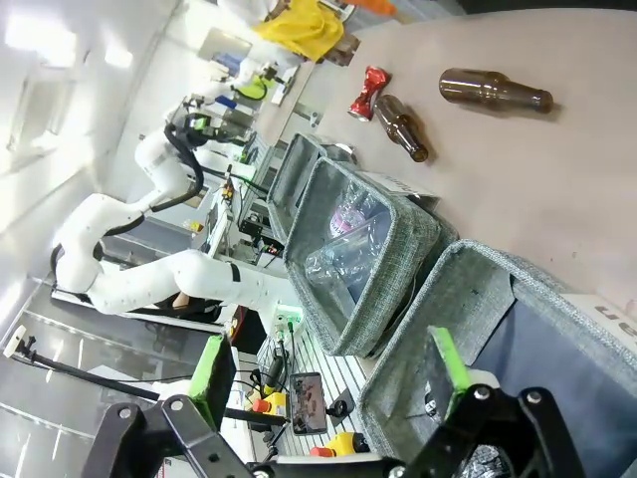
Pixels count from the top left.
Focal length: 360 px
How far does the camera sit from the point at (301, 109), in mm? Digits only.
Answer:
2366
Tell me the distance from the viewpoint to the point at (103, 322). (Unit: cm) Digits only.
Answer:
359.3
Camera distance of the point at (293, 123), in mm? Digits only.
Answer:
2405
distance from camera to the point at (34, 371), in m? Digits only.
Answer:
2.296
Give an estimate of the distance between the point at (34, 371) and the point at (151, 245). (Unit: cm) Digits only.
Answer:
307.4
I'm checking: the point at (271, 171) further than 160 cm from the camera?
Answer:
Yes.
